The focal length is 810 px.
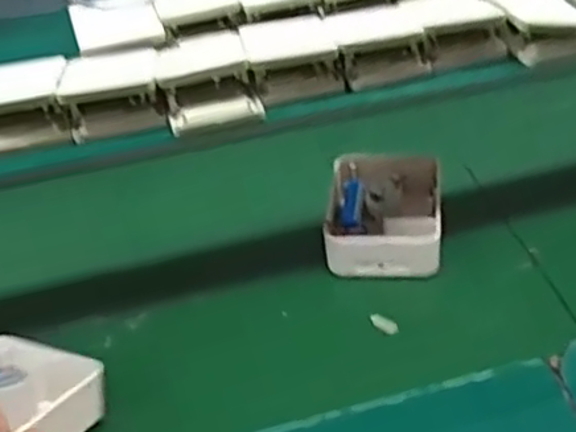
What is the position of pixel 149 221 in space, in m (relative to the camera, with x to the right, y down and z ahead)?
(-0.146, 0.007, 0.888)

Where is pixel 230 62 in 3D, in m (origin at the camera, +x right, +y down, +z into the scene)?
(-0.061, -0.166, 0.913)

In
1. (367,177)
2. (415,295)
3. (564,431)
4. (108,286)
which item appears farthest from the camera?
(108,286)

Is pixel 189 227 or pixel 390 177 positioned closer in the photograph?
pixel 390 177

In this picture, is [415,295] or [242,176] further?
[242,176]

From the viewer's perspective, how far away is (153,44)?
1035 mm

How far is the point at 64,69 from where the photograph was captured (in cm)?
95.5

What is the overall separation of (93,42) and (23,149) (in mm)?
202

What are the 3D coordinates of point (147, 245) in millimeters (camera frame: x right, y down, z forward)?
(-149, 32, 887)

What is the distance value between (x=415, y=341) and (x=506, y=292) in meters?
0.09

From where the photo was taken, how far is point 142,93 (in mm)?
900

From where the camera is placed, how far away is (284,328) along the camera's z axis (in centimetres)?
66.2

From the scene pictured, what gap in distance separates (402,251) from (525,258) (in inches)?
4.33

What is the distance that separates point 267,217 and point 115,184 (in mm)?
163

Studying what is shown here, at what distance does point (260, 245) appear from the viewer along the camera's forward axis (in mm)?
893

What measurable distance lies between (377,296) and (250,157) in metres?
0.28

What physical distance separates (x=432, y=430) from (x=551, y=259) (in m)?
0.30

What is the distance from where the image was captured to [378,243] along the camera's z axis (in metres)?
0.69

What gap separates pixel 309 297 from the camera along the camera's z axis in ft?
2.25

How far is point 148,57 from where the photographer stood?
0.97 meters

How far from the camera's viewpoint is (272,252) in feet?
2.87

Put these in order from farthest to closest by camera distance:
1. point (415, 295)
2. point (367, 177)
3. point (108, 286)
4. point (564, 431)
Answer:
point (108, 286) > point (367, 177) > point (415, 295) > point (564, 431)

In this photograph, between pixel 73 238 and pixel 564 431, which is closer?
pixel 564 431
